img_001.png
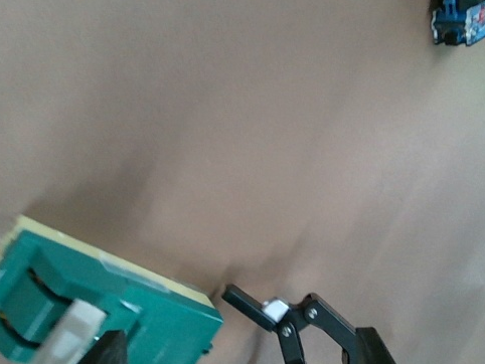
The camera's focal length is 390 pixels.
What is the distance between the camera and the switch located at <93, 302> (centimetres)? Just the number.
17.0
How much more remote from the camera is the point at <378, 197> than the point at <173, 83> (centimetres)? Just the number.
9.8
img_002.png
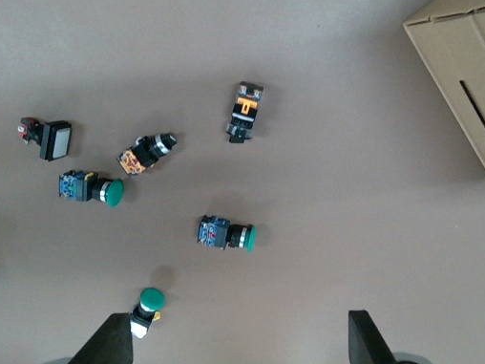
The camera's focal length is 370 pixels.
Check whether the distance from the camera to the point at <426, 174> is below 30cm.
No.
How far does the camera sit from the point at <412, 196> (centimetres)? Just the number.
49.9
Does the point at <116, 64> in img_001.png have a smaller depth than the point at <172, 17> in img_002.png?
Yes.
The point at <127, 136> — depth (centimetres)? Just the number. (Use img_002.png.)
51.2
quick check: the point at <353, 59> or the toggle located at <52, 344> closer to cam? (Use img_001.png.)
toggle located at <52, 344>
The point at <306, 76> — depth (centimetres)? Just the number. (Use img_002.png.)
46.1
